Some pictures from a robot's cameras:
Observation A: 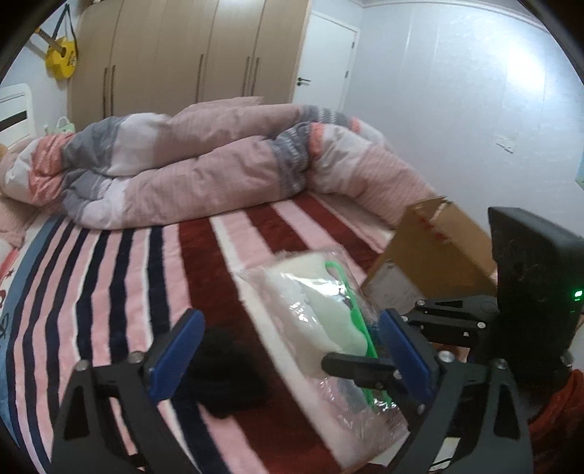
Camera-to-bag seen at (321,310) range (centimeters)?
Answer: 13.6
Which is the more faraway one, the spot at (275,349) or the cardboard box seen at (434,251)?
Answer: spot at (275,349)
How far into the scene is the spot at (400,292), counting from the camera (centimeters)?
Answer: 26.3
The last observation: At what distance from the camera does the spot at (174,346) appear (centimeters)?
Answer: 7.7
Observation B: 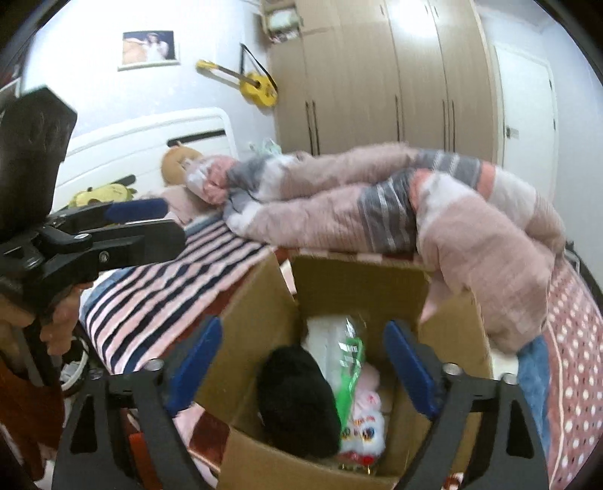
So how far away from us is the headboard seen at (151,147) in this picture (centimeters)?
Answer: 105.2
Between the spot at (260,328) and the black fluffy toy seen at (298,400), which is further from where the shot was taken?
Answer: spot at (260,328)
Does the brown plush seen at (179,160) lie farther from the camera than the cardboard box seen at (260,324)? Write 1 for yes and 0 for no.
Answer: 1
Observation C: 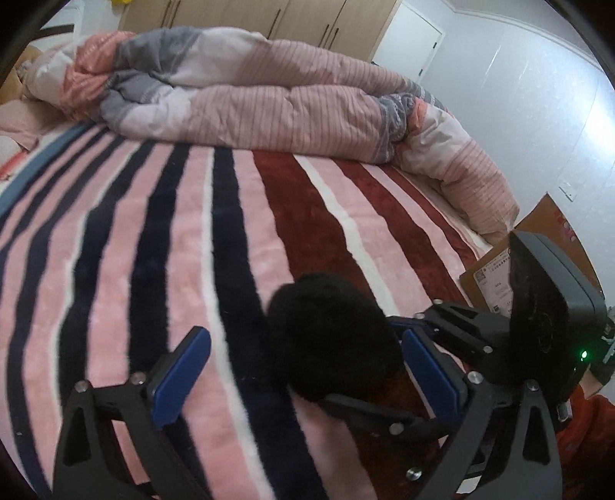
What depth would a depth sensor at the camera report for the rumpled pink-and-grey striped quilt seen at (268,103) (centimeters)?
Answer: 34.5
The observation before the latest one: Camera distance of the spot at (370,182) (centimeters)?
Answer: 55.6
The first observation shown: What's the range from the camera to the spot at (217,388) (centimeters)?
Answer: 17.4
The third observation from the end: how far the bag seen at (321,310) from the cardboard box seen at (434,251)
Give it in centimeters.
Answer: 15.7
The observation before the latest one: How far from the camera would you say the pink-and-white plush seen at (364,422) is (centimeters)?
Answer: 17.2
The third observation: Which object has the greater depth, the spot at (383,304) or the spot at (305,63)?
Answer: spot at (305,63)
